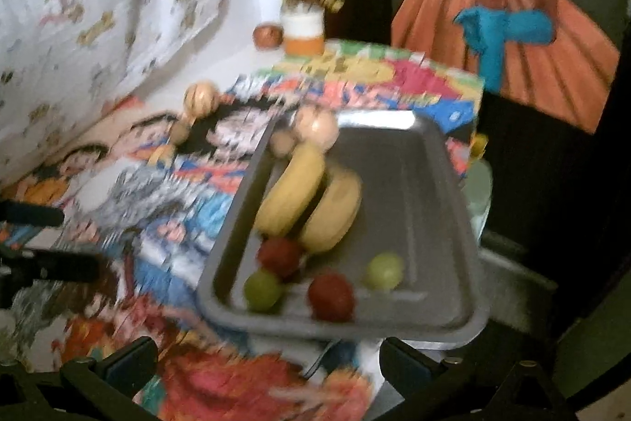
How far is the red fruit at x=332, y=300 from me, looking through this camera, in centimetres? It's 21.1 centimetres away.
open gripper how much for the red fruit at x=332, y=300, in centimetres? 3.0 centimetres wide.
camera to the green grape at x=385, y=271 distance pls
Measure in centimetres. It's about 22.7 centimetres away.
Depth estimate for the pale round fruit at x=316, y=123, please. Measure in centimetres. I'd estimate 32.5 centimetres.
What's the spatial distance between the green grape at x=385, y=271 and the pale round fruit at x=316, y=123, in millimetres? It comes to 177 millimetres.
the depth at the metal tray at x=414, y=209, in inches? Depth: 11.1 inches.
